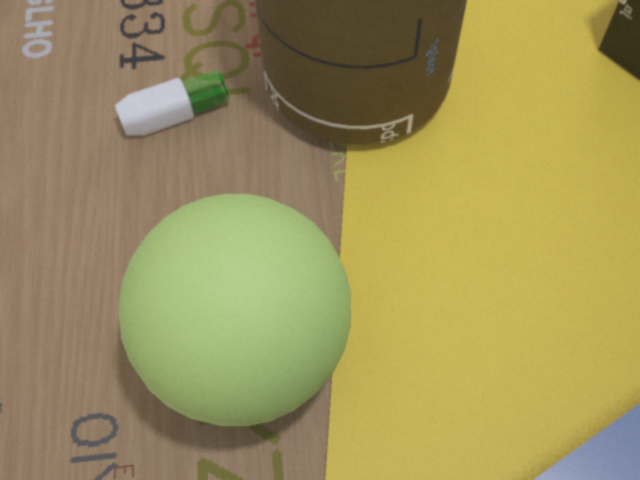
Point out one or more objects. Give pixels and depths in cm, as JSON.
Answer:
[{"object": "plug", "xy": [171, 103], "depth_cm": 29.0}]

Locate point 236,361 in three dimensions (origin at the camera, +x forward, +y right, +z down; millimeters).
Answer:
(197, -21, 30)

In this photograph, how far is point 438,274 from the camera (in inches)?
10.54

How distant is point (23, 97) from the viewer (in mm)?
309

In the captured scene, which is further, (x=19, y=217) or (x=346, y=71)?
(x=19, y=217)

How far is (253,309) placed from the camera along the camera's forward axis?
0.196 meters

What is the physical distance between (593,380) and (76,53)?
232mm

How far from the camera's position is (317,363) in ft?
0.684

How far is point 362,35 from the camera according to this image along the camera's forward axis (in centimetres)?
23.7

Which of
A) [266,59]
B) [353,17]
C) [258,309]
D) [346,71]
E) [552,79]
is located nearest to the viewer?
[258,309]

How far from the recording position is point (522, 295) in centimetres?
26.4

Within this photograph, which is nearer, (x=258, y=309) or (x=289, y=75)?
(x=258, y=309)

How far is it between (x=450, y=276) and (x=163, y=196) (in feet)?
0.351

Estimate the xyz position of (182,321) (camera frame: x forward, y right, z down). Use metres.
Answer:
(0.197, -0.034, 0.020)

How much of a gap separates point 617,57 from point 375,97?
110mm

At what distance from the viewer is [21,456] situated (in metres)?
0.242

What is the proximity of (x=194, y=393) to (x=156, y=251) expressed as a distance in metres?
0.038

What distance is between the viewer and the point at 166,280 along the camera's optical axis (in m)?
0.200
